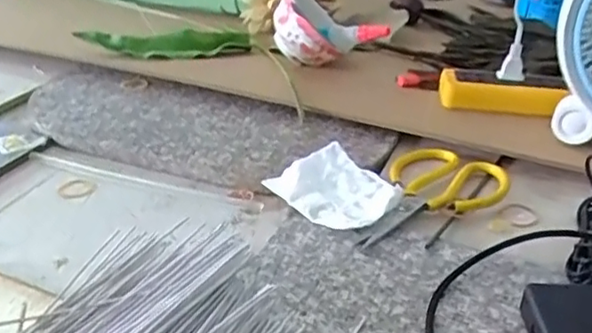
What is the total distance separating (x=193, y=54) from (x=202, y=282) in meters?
0.495

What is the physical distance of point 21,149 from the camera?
2.187 ft

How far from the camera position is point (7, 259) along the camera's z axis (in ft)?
1.711

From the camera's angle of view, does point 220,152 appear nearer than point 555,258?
No

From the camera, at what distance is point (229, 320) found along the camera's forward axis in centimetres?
38.6

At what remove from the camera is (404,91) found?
75.3 cm

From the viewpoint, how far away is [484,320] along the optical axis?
0.433 m

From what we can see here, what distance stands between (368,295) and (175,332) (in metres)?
0.149

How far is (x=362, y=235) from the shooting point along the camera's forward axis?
1.681 feet

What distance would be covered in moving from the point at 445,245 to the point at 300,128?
230 millimetres

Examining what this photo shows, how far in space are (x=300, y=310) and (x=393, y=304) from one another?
68 mm

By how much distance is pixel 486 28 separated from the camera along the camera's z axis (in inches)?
31.79

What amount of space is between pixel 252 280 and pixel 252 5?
59.2 centimetres

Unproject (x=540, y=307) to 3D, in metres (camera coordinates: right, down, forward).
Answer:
(0.161, 0.092, 0.405)

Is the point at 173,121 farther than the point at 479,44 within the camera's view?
No

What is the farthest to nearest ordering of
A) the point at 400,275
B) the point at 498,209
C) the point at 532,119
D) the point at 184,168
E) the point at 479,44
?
the point at 479,44 → the point at 532,119 → the point at 184,168 → the point at 498,209 → the point at 400,275

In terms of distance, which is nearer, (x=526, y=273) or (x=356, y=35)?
(x=526, y=273)

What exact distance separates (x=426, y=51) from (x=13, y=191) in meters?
0.544

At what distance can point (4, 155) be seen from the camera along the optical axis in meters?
0.658

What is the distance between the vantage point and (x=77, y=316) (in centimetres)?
41.2

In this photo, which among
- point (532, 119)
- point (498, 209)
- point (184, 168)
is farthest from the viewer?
point (532, 119)

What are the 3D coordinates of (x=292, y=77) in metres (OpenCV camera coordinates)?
(-0.004, -0.110, 0.768)

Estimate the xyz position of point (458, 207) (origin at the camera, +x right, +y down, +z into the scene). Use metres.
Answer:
(0.143, 0.036, 0.544)
